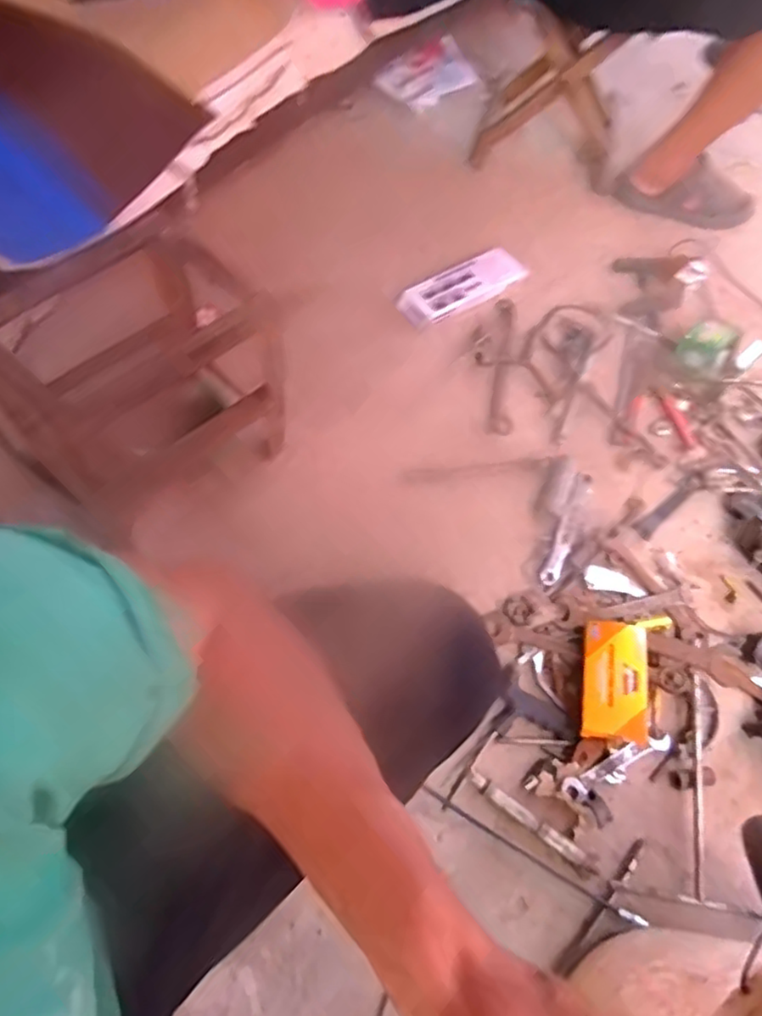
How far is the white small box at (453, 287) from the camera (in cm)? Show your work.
Opposite edges: (403, 315), (519, 262)
Physical size parallel to the image plane ≈ 22.3 cm
Size in the image = sqrt((519 - 403)^2 + (315 - 262)^2) = 128 px
Focal length ≈ 640 px
Distance from the camera = focal length * physical size / size in the image = 640 * 22.3 / 128 = 111.5 cm
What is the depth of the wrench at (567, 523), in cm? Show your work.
Opposite edges: (583, 473), (549, 590)
Physical size parallel to the image plane ≈ 17.2 cm
Size in the image = sqrt((583 - 549)^2 + (590 - 473)^2) = 122 px
Distance from the camera = focal length * physical size / size in the image = 640 * 17.2 / 122 = 90.2 cm
